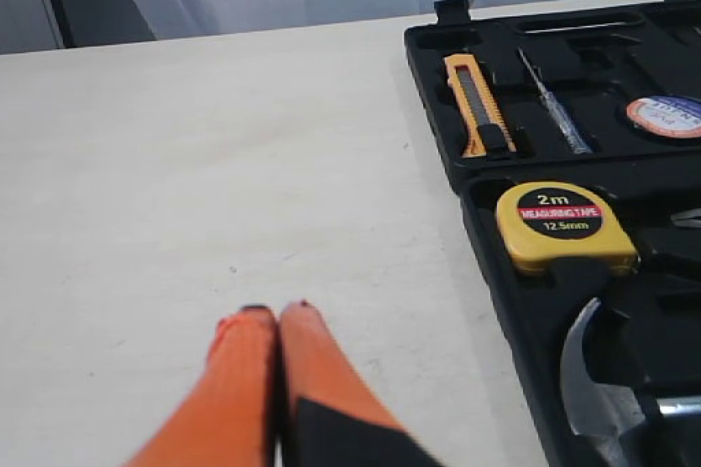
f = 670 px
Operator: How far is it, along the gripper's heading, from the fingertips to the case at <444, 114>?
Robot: 15.0in
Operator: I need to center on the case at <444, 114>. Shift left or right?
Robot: right
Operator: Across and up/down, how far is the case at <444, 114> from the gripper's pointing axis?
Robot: right by 5.0in, down by 2.3in
